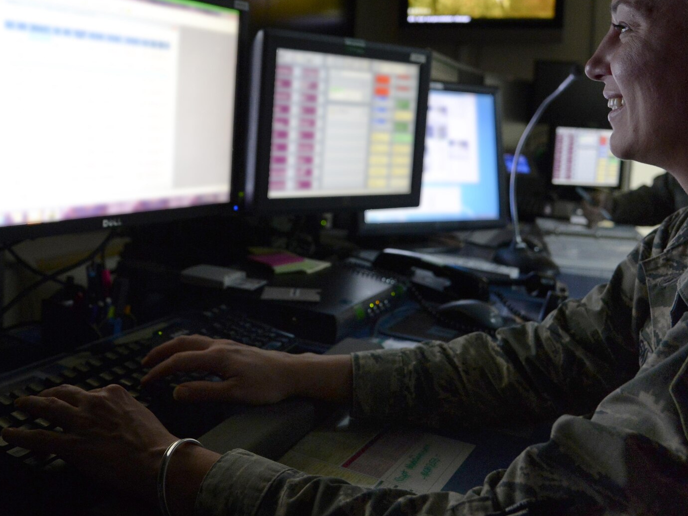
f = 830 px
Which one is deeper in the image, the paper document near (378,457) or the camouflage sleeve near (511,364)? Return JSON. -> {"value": "camouflage sleeve"}
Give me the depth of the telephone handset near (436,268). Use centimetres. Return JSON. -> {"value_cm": 137.6}
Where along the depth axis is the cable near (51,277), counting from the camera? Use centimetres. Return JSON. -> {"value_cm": 113.8}
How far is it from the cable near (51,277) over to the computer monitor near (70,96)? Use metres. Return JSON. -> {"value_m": 0.269}
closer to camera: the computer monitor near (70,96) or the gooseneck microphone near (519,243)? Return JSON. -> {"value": "computer monitor"}
